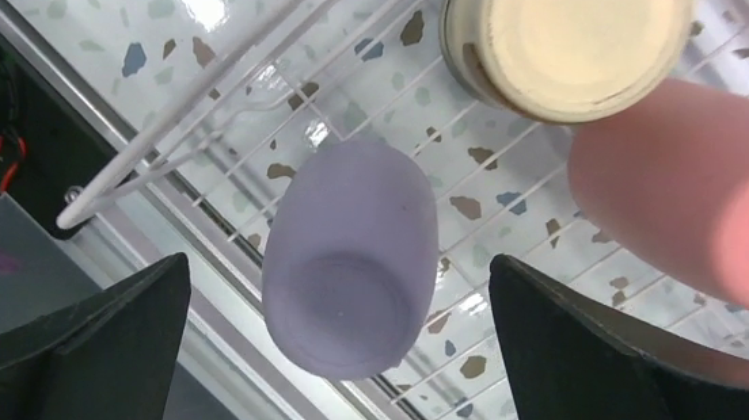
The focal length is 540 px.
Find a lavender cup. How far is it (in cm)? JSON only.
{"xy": [352, 244], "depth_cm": 16.9}
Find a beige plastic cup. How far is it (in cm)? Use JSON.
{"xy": [566, 19], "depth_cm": 16.1}
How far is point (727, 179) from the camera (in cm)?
15.5
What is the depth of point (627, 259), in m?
0.315
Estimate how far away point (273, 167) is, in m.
0.321
